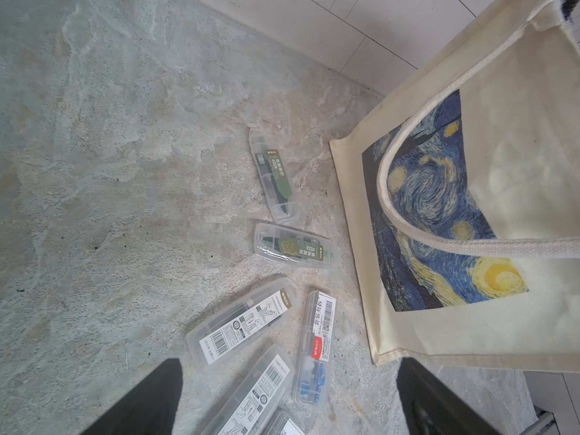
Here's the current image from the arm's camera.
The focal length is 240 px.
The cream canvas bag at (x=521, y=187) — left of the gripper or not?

no

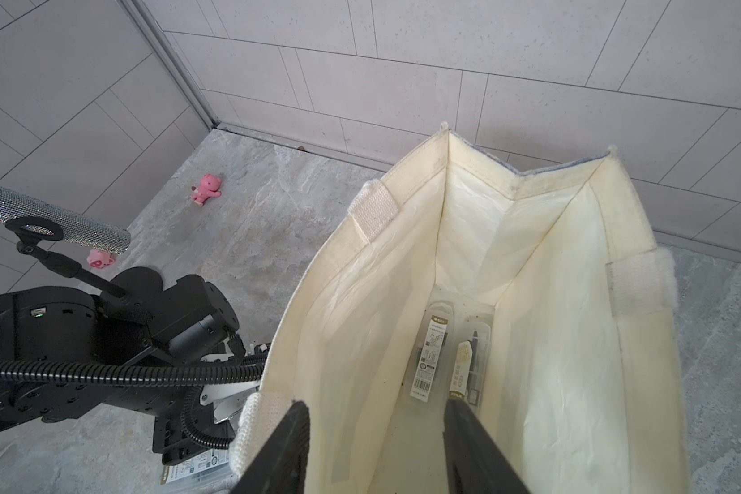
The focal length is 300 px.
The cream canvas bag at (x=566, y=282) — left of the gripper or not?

no

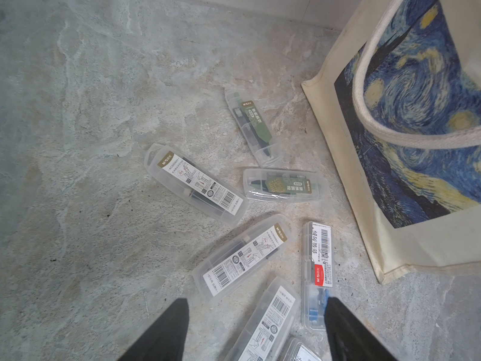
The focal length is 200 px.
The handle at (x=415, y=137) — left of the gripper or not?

no

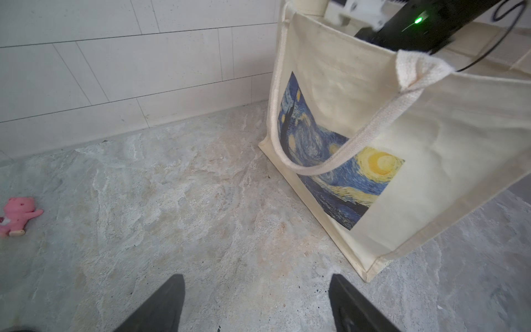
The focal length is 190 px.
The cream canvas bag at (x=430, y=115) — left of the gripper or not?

no

